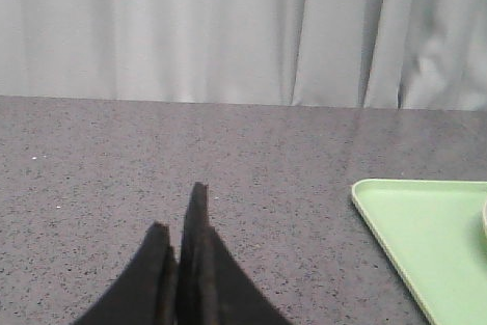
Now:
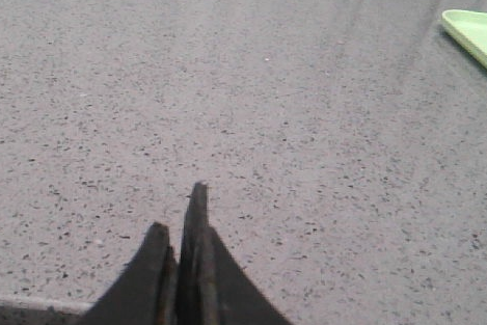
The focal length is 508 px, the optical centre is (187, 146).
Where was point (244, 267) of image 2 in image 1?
out of view
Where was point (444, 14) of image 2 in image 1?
[354, 186]
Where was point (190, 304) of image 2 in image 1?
on the gripper
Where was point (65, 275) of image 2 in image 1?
out of view
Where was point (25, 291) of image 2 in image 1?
out of view
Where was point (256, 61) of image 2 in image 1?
hidden
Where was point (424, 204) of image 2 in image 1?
out of view
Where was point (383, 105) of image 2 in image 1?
out of view
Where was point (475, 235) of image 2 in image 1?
out of view
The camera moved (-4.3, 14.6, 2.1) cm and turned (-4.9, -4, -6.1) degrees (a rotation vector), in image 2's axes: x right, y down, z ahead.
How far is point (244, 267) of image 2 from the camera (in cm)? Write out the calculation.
Match in image 1: out of view, so can't triangulate
Depth ≈ 19.4 cm
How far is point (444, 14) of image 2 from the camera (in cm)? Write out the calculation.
Match in image 1: (354, 186)
Lens distortion: small
Corrected for the turn = (354, 186) rotated by (4.9, 4, 6.1) degrees = (390, 163)
Shift in y = 163 - 14 = 149 px
Pixels from centre = 163 - 146 = 17 px
Depth = (focal length * move down - pixels from centre * move ahead) / shift = (508 * 14.6 - 17 * 2.1) / 149 = (7416.8 - 35.7) / 149 = 7381.1 / 149 = 49.5 cm
